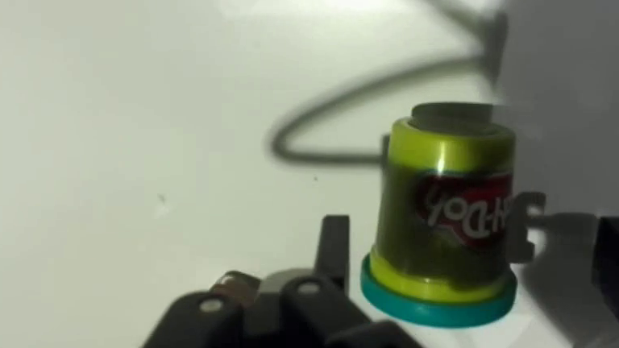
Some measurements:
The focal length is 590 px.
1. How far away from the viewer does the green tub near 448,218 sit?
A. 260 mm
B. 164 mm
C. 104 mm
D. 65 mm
B.
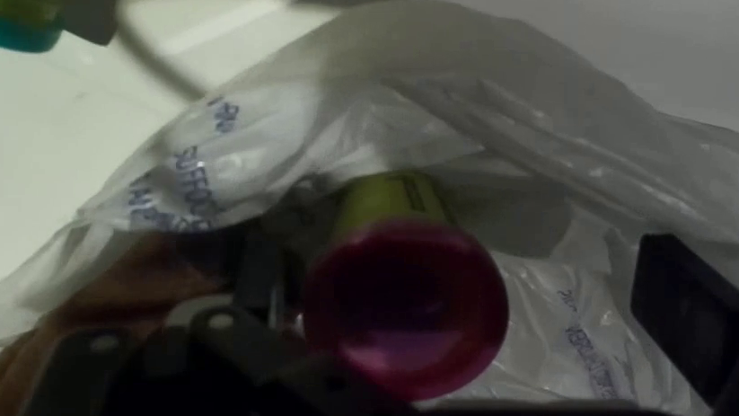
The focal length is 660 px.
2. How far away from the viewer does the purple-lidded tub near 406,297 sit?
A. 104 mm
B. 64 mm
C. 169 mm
C.
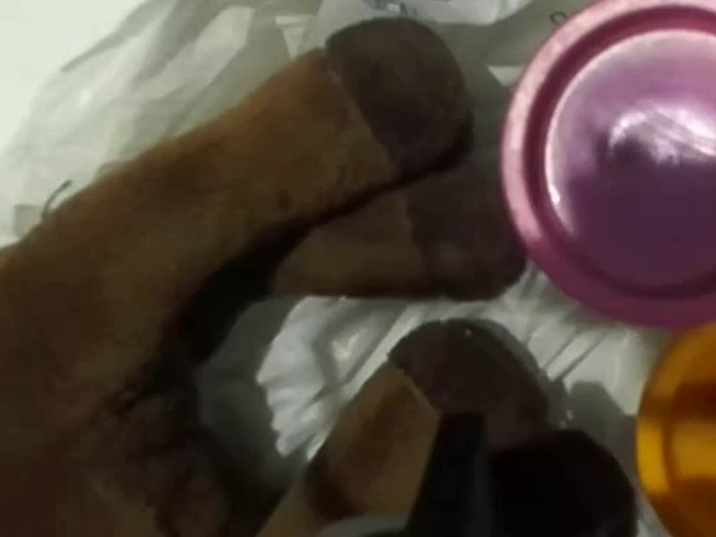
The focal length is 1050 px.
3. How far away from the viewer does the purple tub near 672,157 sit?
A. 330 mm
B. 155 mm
B.
